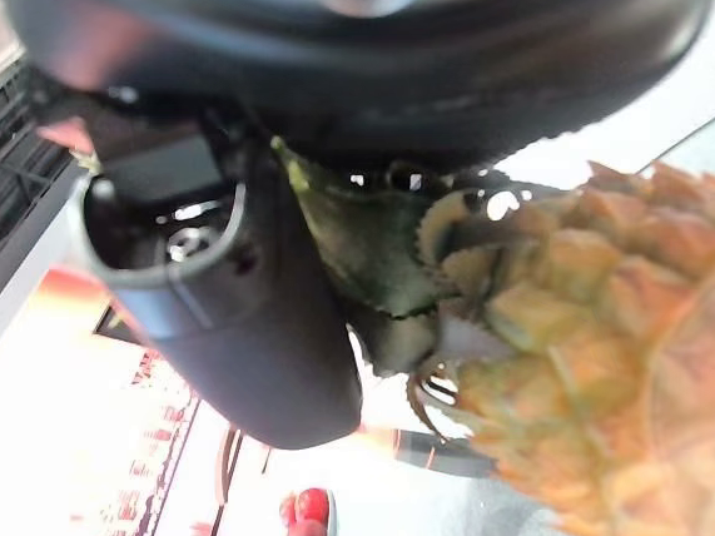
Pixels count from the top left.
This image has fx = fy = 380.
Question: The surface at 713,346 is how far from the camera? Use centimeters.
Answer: Depth: 6.3 centimeters.

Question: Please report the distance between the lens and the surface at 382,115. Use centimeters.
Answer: The surface at 382,115 sits about 5.5 centimeters away.

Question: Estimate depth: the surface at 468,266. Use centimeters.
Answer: The depth is 8.3 centimeters.

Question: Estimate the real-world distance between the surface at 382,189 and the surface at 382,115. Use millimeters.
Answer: Roughly 25 millimeters.

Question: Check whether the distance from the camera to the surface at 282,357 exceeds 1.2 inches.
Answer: Yes

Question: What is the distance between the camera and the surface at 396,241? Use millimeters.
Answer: 83 millimeters from the camera.

